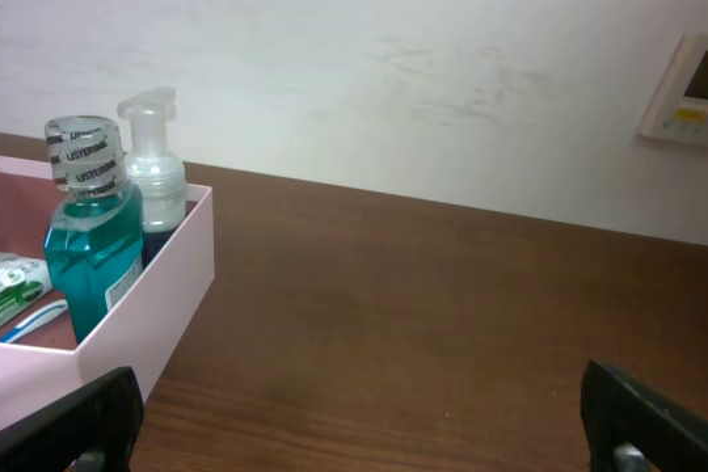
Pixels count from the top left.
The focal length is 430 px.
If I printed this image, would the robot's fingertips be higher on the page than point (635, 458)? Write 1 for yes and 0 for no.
1.
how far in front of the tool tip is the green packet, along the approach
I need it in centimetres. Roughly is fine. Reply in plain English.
Roughly 19 centimeters ahead of the tips.
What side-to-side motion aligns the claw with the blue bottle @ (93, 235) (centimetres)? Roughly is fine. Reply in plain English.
I'd say 12 centimeters to the left.
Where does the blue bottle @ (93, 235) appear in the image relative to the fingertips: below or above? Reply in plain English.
The blue bottle @ (93, 235) appears above the fingertips in the image.
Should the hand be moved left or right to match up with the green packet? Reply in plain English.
Left, that's it.
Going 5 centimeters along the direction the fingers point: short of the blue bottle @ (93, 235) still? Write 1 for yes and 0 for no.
1
